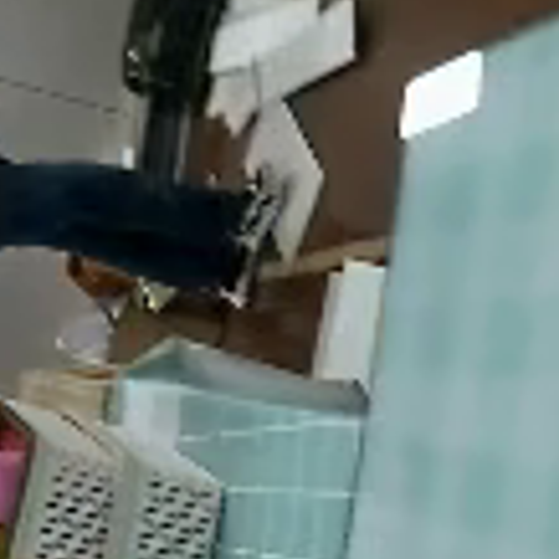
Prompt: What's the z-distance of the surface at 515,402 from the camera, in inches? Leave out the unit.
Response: 23

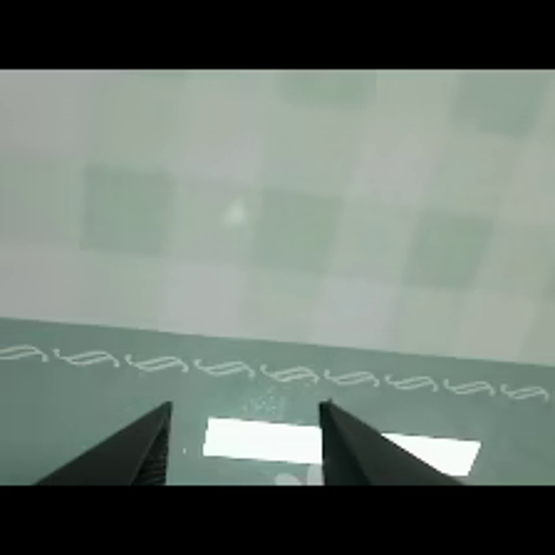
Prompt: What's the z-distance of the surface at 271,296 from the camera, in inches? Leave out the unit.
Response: 11

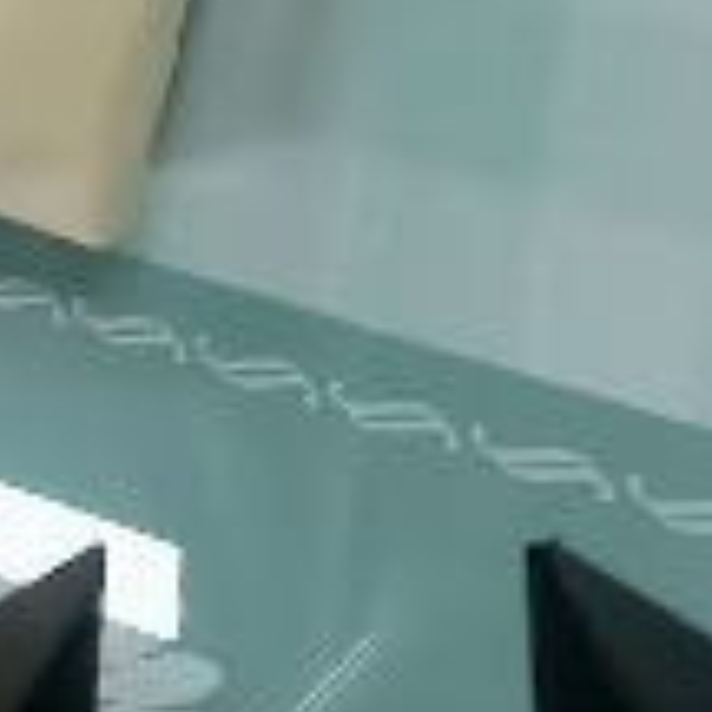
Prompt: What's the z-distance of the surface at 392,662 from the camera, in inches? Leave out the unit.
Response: 14

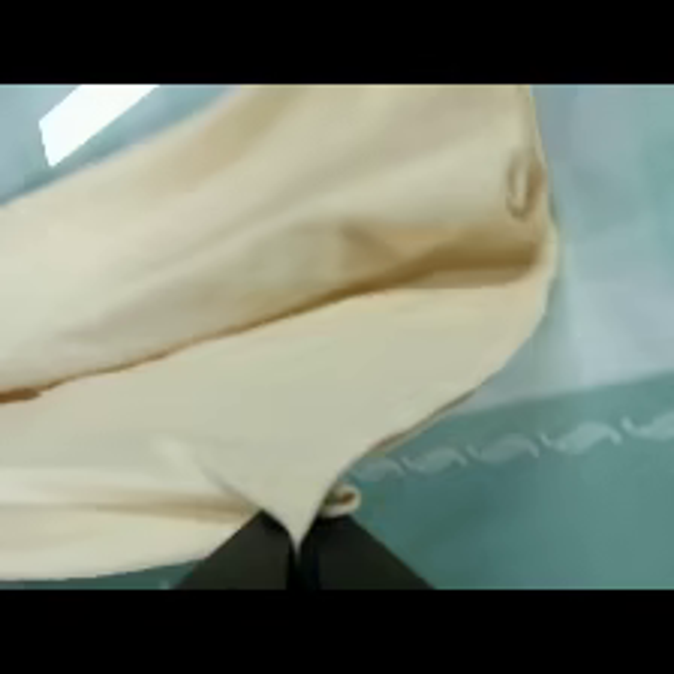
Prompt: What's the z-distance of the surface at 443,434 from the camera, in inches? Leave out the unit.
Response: 13

